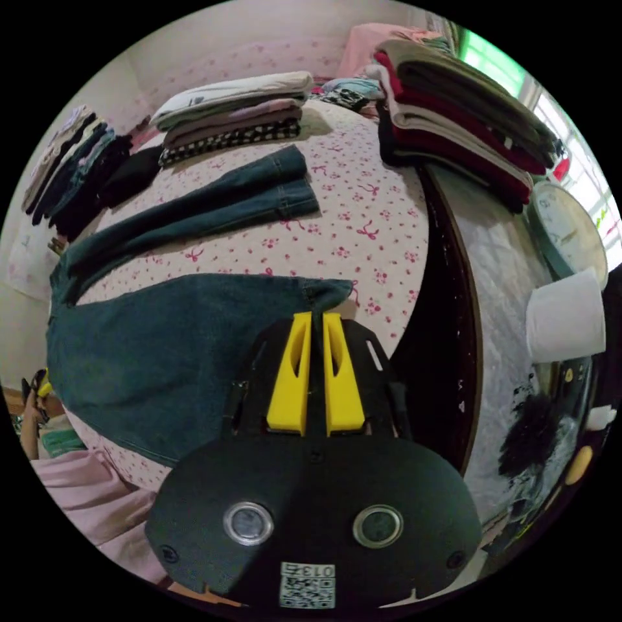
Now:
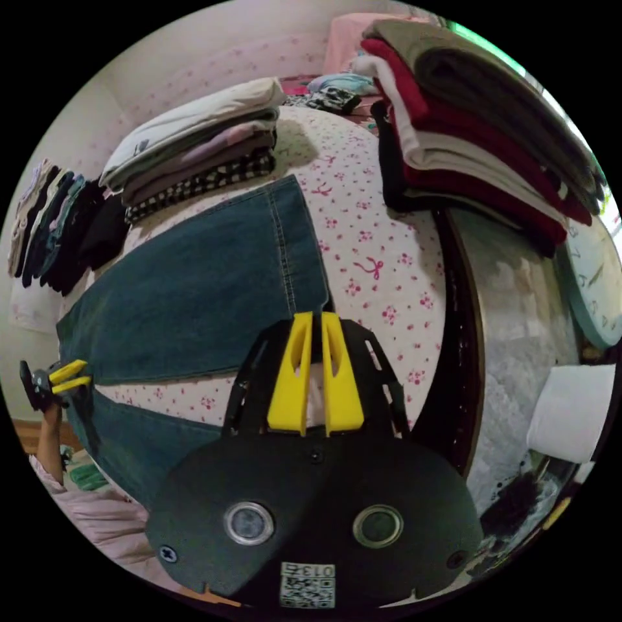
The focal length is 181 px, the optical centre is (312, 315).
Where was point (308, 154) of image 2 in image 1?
[325, 129]
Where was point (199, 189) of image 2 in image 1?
[236, 142]
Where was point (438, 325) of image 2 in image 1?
[424, 229]
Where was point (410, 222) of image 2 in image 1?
[399, 172]
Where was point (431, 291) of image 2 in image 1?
[416, 209]
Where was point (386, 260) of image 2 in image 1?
[382, 187]
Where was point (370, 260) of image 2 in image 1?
[370, 186]
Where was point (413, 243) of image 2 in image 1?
[401, 183]
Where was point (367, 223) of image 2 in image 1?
[368, 168]
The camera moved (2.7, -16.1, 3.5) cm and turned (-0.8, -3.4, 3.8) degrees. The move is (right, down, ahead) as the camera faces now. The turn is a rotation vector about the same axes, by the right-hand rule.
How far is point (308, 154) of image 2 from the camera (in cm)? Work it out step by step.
Same point in image 1: (325, 129)
Lens distortion: too large to triangulate
Depth ≈ 26.8 cm
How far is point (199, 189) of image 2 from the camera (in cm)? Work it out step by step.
Same point in image 1: (236, 142)
Lens distortion: too large to triangulate
Depth ≈ 26.0 cm
